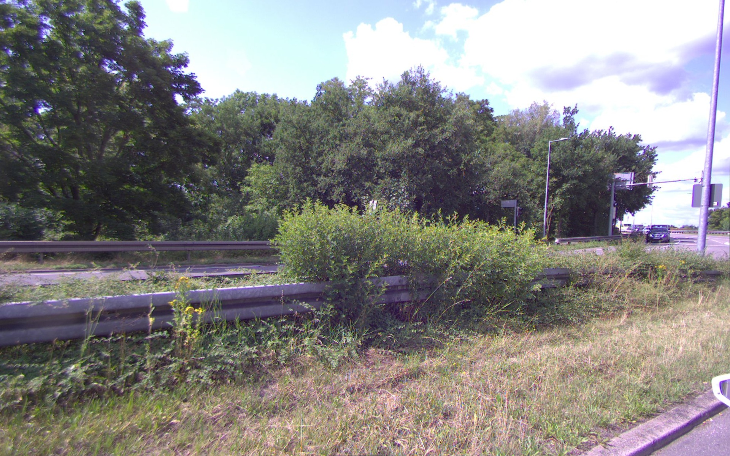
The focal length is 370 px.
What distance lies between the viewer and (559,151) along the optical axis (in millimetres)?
34797

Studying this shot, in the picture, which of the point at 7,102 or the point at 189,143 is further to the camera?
the point at 189,143

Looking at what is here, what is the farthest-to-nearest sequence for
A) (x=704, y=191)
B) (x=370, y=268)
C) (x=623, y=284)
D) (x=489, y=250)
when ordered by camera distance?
(x=704, y=191), (x=623, y=284), (x=489, y=250), (x=370, y=268)

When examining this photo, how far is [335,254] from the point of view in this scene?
3.79 m

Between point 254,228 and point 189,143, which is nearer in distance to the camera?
point 189,143

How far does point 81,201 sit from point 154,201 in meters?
2.66

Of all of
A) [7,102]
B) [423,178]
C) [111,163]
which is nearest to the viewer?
[7,102]

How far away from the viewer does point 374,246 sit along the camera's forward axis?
166 inches

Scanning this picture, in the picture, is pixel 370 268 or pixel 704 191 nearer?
pixel 370 268

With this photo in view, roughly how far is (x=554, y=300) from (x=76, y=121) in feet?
49.2

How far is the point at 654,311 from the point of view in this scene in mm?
5856

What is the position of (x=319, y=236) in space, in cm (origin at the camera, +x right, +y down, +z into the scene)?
(-50, 5, 388)

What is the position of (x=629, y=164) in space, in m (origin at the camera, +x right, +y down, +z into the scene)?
(28.20, -6.85, 40.30)

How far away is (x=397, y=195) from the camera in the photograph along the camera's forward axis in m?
20.6

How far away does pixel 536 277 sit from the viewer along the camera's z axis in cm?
562

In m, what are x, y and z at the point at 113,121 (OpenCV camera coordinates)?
(-8.61, -3.57, 12.66)

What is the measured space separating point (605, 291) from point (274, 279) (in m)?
5.23

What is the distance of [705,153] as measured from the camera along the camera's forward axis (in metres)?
9.89

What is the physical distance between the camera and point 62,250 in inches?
465

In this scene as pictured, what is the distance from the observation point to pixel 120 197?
567 inches

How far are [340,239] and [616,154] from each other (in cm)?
4589

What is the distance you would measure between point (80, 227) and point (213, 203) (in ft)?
78.6

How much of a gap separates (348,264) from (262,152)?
37.3 m
